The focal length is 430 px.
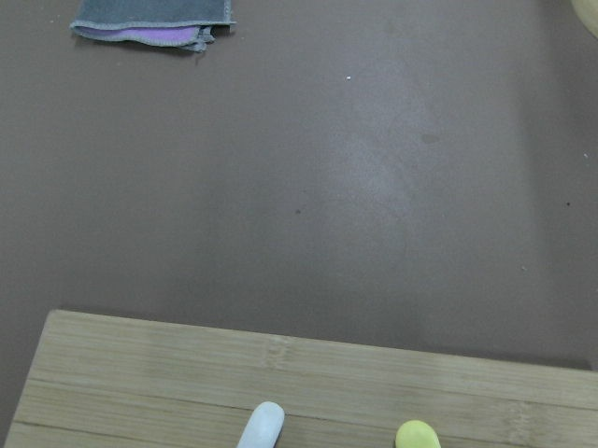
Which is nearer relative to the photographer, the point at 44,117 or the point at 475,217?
the point at 475,217

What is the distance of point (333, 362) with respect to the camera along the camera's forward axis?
24.8cm

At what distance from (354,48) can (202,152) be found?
0.15 meters

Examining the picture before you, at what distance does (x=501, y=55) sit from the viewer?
0.35 m

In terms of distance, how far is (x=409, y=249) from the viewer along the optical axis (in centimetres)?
29.0

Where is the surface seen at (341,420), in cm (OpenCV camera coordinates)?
(2.3, 10.8, 23.6)

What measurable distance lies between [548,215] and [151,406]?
28.1 cm

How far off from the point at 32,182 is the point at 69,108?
0.222 ft

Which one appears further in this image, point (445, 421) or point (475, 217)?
point (475, 217)

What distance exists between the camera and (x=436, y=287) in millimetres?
280

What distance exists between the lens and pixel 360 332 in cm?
27.1

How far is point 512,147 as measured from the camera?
317mm

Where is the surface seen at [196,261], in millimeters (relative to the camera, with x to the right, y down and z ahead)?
(-70, 27, 293)

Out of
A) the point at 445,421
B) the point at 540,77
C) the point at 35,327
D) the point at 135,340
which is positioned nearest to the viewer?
the point at 445,421

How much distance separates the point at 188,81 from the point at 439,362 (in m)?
0.28

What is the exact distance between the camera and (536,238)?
0.29m

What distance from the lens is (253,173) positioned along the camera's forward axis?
12.48 inches

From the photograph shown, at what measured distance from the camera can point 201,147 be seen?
32.7cm

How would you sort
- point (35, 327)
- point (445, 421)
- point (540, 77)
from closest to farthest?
1. point (445, 421)
2. point (35, 327)
3. point (540, 77)

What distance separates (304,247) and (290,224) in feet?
0.07

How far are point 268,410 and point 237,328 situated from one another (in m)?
0.06

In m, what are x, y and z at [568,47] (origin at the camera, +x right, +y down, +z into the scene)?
(0.218, -0.143, 0.350)

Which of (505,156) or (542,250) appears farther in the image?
(505,156)
